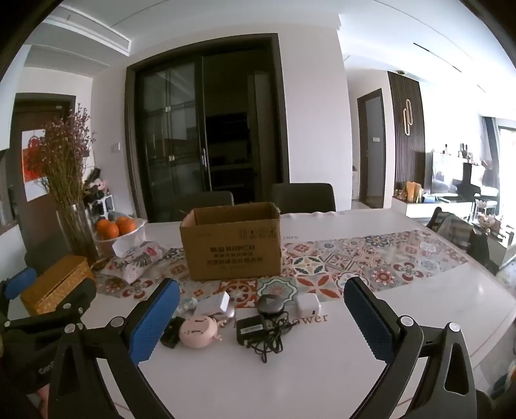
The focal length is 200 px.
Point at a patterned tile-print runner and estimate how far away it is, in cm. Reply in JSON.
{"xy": [395, 259], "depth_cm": 48.2}
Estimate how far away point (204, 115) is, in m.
1.603
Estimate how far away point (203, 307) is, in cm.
35.5
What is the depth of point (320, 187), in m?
1.081
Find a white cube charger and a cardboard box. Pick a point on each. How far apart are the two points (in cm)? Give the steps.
White cube charger: at (307, 303), depth ≈ 34.7 cm
Cardboard box: at (226, 242), depth ≈ 44.3 cm
Gap in the image plane ≈ 19.7 cm
Depth gap = 44.3 − 34.7 = 9.6 cm
Straight-line distance = √(gap in the image plane² + depth gap²) = √(19.7² + 9.6²) = 21.9 cm
